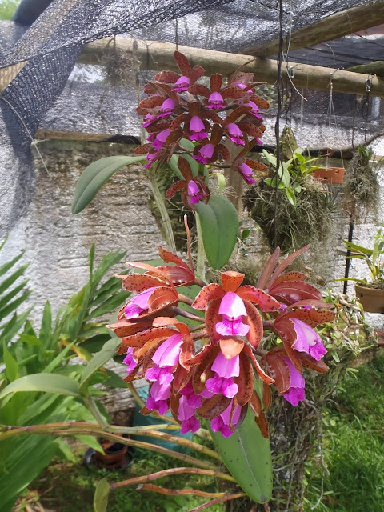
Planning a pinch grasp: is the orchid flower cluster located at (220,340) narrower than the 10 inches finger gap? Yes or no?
Yes.
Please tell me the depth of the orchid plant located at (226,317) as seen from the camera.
About 24.7 inches.
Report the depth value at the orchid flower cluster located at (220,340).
About 24.4 inches.
